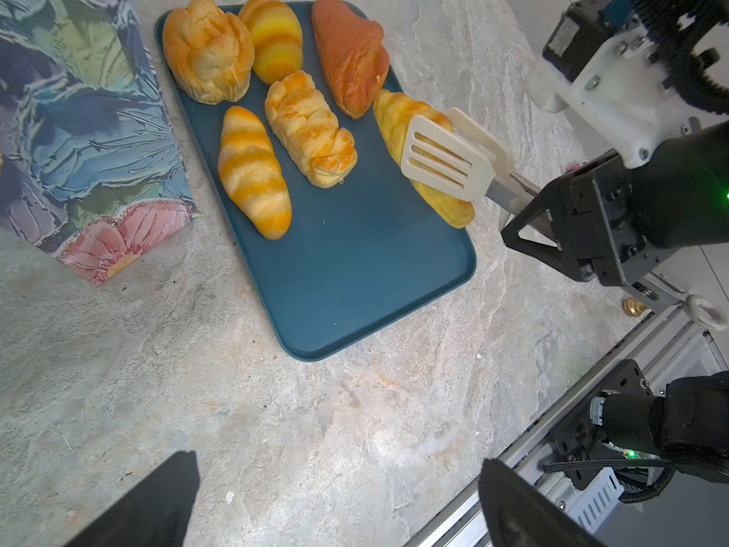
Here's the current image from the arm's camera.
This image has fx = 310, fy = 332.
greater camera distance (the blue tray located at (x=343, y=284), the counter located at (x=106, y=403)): the blue tray
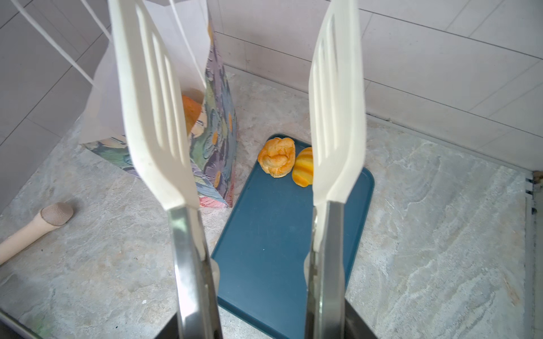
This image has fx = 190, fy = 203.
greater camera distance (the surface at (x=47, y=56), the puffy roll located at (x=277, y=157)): the surface at (x=47, y=56)
